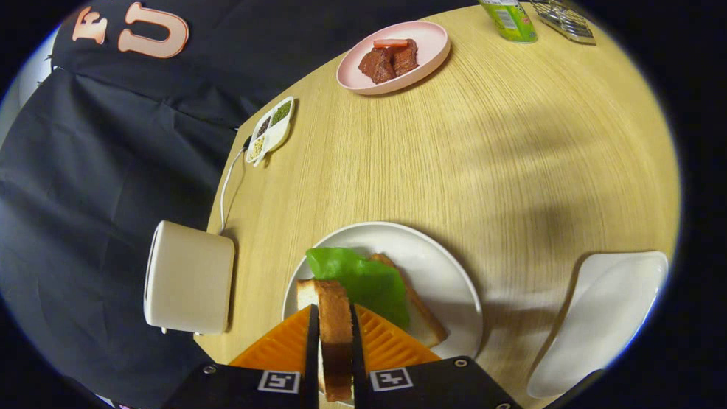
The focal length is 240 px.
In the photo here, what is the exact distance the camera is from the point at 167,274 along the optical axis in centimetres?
26.6

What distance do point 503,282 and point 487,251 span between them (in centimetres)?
3.1

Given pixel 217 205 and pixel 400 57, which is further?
pixel 217 205

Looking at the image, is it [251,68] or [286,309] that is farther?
[251,68]

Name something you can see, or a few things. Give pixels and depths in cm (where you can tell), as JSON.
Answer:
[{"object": "green bottle", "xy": [501, 5]}, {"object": "pink plate", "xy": [397, 57], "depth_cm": 28.9}, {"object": "cream toaster", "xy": [189, 278], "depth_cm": 29.9}, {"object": "white tray", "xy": [600, 318]}, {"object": "wire rack", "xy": [559, 15]}, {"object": "leafy greens", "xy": [364, 280], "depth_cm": 17.3}]

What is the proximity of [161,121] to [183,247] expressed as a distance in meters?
0.79

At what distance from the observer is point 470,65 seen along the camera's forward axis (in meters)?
0.23

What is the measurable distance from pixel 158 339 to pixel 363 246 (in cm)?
102.8

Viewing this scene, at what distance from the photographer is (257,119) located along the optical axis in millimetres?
610

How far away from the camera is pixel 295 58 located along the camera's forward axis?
1.785 feet

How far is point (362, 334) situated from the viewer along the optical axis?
104 mm

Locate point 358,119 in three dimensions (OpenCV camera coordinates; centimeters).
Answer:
(-0.4, -13.6, 32.1)

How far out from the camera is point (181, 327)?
0.26m

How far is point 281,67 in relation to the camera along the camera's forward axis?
23.11 inches

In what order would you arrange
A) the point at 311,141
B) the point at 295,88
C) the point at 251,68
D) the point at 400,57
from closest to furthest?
the point at 400,57
the point at 311,141
the point at 295,88
the point at 251,68

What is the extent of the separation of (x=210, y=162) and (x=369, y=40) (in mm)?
838

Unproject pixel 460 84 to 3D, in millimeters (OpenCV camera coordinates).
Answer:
(116, -156, 229)

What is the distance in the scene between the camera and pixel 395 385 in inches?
2.33
